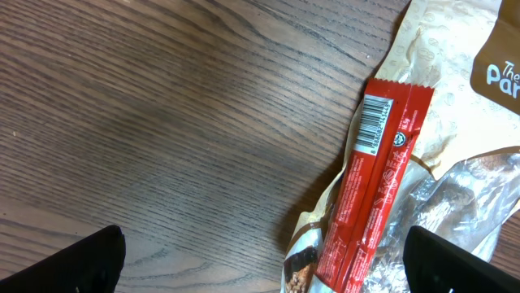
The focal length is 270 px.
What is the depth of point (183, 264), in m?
0.18
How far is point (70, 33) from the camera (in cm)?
14.1
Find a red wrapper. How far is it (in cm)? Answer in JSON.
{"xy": [396, 102], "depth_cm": 14.4}
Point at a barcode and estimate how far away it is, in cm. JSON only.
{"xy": [376, 105], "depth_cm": 14.8}
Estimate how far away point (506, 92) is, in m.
0.14
